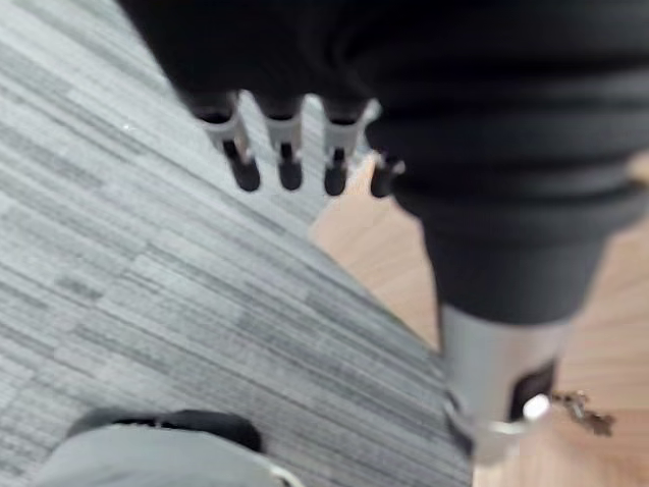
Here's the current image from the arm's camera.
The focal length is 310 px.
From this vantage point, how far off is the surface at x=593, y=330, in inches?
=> approximately 11.3 inches
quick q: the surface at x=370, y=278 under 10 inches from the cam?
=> no
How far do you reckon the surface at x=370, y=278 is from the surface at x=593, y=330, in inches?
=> approximately 9.7 inches
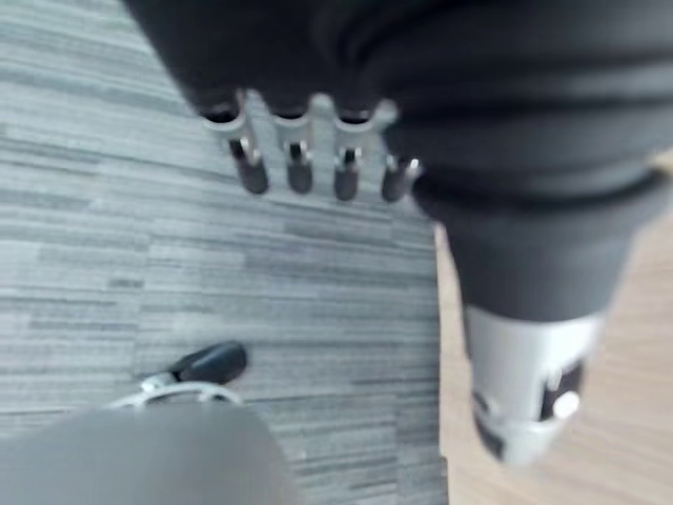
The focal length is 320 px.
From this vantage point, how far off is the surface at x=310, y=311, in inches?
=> approximately 24.0 inches
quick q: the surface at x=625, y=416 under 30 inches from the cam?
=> yes
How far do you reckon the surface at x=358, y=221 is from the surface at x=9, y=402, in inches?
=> approximately 24.5 inches
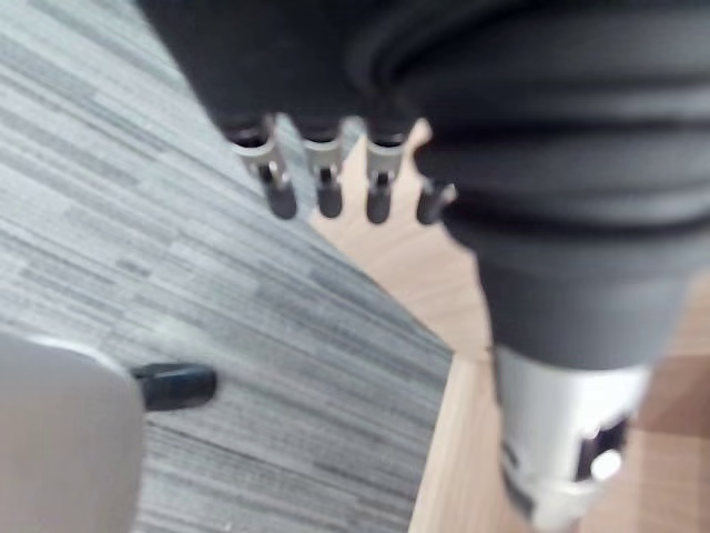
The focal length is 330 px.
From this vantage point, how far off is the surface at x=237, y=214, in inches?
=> approximately 23.8 inches
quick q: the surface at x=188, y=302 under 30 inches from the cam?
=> yes
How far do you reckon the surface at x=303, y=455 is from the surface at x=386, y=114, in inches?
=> approximately 23.8 inches
